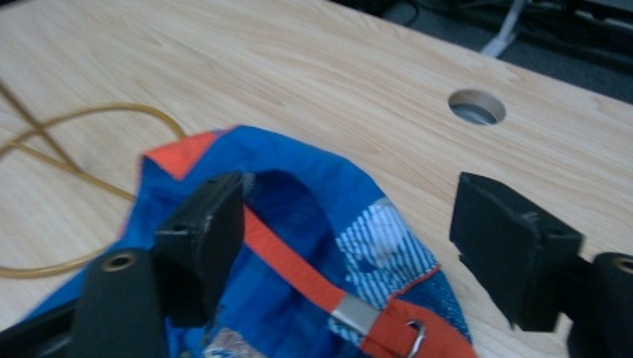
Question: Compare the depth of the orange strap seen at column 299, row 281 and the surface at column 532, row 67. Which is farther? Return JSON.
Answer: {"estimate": "surface at column 532, row 67"}

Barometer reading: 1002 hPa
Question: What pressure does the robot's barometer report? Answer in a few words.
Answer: 1002 hPa

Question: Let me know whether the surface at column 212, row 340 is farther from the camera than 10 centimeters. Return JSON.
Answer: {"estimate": true}

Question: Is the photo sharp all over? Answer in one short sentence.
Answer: No, it looks soft and grainy, with some parts blurred.

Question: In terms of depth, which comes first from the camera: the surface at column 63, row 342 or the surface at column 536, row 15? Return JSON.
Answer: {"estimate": "surface at column 63, row 342"}

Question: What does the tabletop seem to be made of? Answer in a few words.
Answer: Wood or wood-look laminate

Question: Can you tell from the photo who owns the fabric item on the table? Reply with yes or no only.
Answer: No

